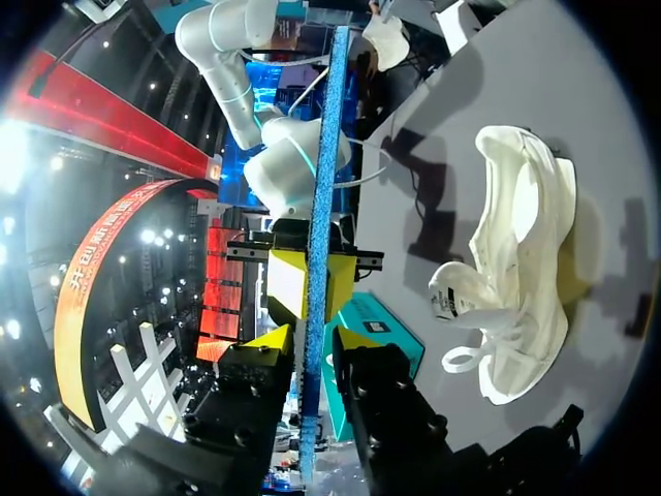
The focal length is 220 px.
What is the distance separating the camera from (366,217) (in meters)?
0.838

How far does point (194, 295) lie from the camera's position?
6313mm

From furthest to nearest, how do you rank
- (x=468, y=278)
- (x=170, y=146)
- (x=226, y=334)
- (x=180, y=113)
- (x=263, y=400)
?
(x=226, y=334)
(x=180, y=113)
(x=170, y=146)
(x=468, y=278)
(x=263, y=400)

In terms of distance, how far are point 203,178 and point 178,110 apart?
242.8 centimetres

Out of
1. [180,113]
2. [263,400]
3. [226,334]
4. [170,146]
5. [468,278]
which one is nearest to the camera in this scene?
[263,400]

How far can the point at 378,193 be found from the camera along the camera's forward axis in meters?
0.718

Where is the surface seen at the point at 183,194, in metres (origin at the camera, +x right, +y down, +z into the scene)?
(-4.266, -1.601, 5.573)

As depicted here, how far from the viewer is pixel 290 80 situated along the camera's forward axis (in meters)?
2.007

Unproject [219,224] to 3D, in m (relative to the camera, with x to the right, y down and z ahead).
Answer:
(-3.337, -0.724, 6.487)

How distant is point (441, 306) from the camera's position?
14.2 centimetres

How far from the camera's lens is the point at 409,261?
486 mm

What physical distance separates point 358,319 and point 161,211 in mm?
6240

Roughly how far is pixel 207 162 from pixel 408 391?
7.528 meters

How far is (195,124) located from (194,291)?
5.468m

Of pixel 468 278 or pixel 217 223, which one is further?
pixel 217 223

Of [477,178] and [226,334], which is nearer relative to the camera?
[477,178]

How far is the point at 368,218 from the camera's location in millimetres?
816

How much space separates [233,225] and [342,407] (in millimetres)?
6785

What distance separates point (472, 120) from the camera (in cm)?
26.1

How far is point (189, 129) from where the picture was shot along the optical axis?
5.016m

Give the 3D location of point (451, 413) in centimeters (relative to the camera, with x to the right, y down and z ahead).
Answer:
(21.5, 27.8, 23.6)

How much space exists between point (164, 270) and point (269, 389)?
6769mm

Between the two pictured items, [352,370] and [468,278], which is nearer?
[352,370]
